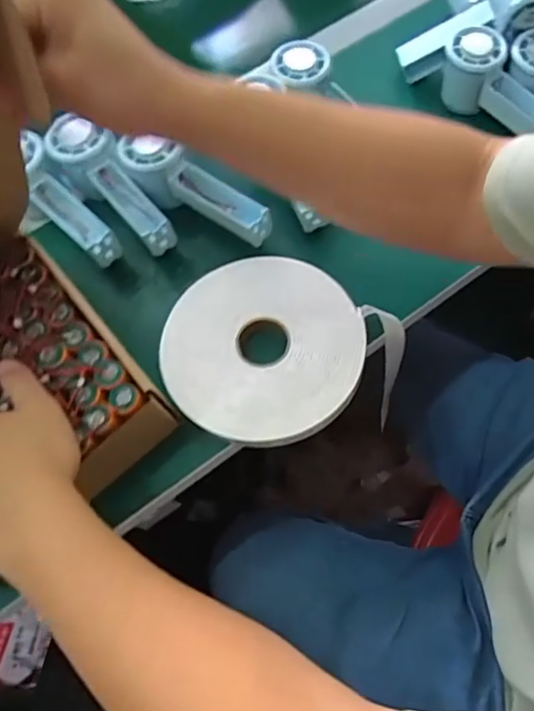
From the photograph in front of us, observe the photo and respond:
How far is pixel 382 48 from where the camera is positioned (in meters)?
0.614

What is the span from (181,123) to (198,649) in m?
0.308

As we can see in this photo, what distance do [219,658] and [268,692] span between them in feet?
0.094

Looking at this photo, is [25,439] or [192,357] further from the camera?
[192,357]

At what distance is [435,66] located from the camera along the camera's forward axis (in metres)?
0.580

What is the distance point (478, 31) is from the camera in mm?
531

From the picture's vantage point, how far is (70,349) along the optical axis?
437mm

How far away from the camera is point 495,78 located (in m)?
0.523

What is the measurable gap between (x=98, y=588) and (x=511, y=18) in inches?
23.33

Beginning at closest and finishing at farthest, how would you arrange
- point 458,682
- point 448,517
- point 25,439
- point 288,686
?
point 288,686 → point 25,439 → point 458,682 → point 448,517

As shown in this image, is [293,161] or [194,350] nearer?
[293,161]

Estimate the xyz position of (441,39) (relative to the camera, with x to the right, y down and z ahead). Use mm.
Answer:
(179, -318, 567)

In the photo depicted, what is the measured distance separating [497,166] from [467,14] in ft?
1.002

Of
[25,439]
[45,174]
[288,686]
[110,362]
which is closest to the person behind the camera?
[288,686]

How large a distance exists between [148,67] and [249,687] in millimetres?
346

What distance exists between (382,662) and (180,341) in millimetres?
343

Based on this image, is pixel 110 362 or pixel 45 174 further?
pixel 45 174

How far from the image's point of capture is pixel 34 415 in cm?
38.0

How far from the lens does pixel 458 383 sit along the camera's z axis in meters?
0.638

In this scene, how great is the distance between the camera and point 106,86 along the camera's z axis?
353mm

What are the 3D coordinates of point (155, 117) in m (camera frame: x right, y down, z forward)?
(-0.066, -0.147, 0.370)

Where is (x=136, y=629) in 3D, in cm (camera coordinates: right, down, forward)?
(-6.2, 13.4, 27.0)

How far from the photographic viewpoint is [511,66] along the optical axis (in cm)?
52.5
